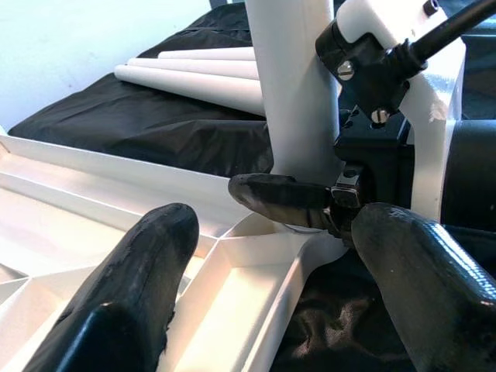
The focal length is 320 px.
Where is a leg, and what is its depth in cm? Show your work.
Pixel: (290, 93)
Endpoints: (262, 93), (336, 90)
Size in pixels = √((336 - 262)² + (93 - 90)²) = 74 px
Physical size ≈ 3.2 cm
Depth = focal length · physical size / size in pixels = 320 · 3.2 / 74 = 13.8 cm
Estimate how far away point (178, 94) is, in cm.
40.1
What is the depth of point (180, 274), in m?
0.09
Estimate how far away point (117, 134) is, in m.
0.34
